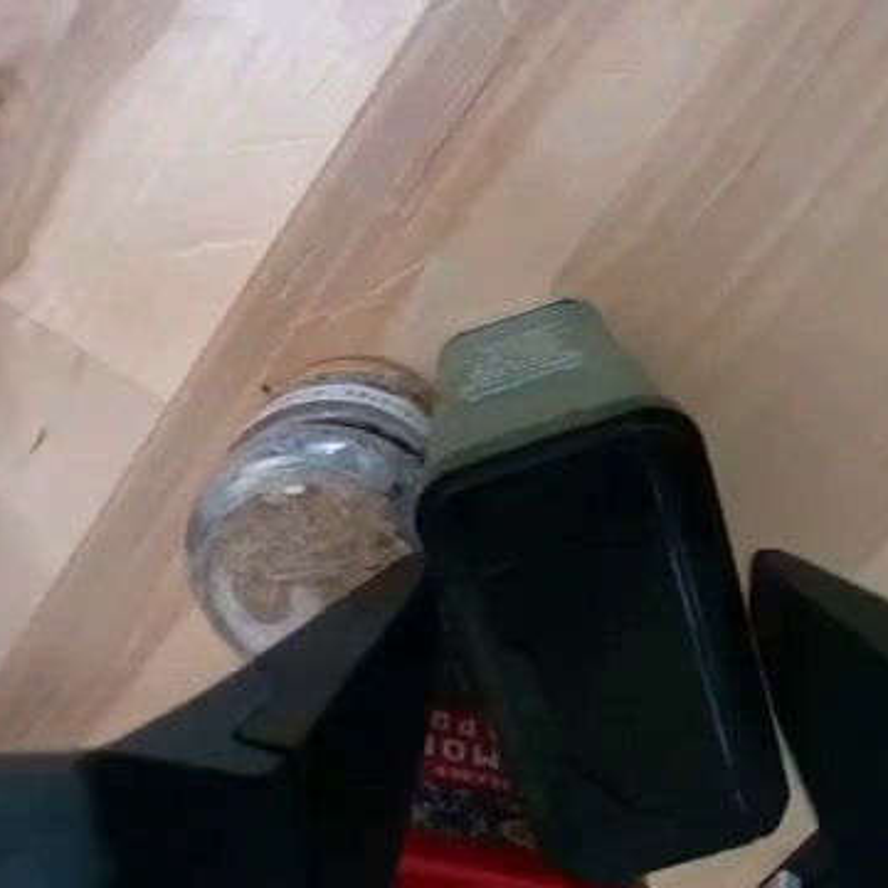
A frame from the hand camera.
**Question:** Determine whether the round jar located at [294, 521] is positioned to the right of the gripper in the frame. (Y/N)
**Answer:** N

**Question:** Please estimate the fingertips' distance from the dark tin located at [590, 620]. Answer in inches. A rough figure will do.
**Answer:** 1

